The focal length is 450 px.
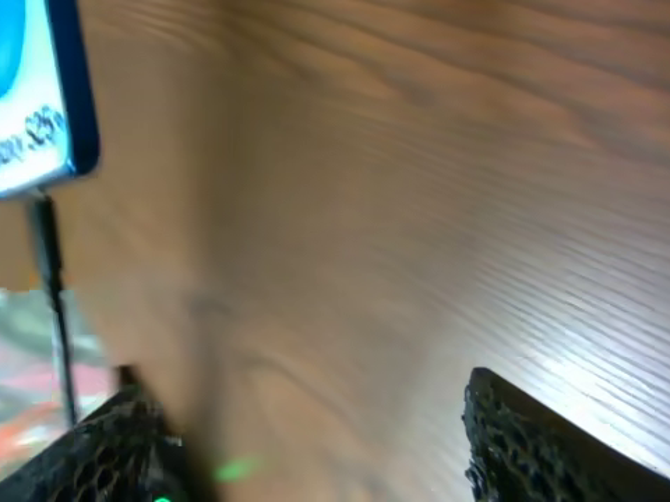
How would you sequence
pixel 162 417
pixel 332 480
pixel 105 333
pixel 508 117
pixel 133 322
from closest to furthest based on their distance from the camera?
pixel 508 117 < pixel 332 480 < pixel 162 417 < pixel 133 322 < pixel 105 333

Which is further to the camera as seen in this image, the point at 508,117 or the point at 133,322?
the point at 133,322

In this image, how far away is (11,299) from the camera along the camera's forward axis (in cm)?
77.4

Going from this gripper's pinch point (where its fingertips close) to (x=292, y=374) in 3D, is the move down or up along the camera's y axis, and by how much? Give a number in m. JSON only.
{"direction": "down", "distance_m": 0.048}

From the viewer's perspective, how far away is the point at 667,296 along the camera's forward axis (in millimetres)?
151

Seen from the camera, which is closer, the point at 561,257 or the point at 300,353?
the point at 561,257

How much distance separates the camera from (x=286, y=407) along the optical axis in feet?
1.01

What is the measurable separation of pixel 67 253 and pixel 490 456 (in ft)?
2.79

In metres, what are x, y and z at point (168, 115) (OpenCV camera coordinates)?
(-0.156, -0.127, 0.410)

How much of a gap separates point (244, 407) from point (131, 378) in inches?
10.66

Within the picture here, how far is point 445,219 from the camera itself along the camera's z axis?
20.6 centimetres

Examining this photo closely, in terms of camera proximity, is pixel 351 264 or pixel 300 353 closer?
pixel 351 264

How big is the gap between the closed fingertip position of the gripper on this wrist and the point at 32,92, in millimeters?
102

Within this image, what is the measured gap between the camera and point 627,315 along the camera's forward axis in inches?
6.29

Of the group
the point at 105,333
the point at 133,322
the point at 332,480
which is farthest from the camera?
the point at 105,333

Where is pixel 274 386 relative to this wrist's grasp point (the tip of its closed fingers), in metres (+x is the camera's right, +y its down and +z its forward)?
(-0.034, 0.062, 0.224)

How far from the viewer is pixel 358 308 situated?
0.25 meters

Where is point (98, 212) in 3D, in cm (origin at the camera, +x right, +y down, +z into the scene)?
(-33.1, -5.4, 60.4)

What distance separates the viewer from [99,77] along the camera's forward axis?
55.0 centimetres

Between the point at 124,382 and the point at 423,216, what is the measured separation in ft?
1.57

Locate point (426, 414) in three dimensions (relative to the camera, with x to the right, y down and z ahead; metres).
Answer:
(0.044, 0.079, 0.224)

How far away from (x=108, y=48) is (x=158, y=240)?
0.849 ft

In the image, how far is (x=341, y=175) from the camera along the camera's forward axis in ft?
0.82

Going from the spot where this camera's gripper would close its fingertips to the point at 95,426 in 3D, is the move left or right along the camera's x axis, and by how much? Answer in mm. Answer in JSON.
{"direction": "left", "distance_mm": 30}

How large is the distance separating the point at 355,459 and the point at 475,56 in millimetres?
218

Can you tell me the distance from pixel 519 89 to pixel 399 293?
10.4 cm

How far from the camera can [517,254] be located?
0.606 ft
